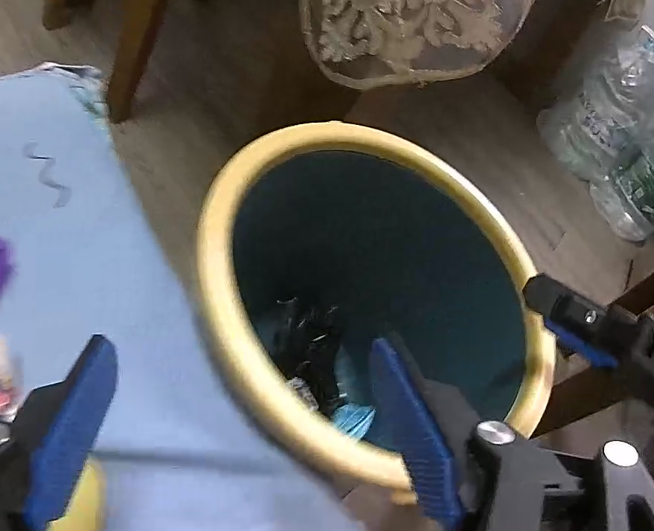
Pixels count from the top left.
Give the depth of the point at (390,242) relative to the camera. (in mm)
413 mm
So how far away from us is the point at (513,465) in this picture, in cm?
7.0 cm
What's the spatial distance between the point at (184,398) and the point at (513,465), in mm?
172 mm
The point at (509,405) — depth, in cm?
28.6 cm
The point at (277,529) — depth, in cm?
19.3 cm
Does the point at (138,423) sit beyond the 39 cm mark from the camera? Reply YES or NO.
NO
